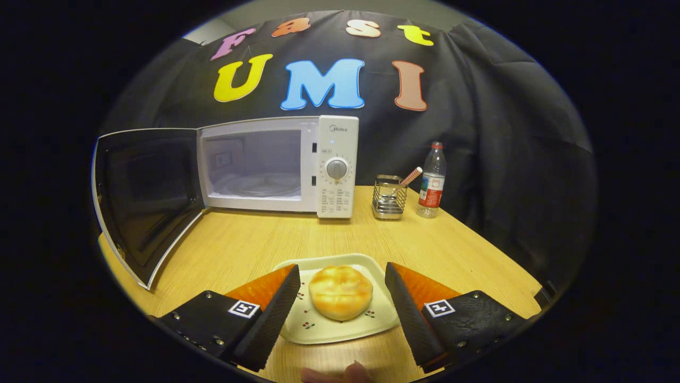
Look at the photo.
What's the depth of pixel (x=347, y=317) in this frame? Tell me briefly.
The camera is separated from pixel (x=347, y=317) by 130 mm.

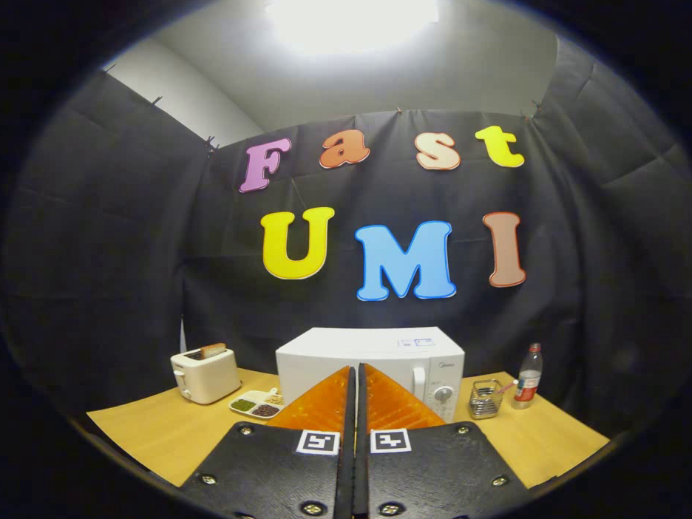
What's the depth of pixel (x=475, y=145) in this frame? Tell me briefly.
The camera is separated from pixel (x=475, y=145) by 837 mm.

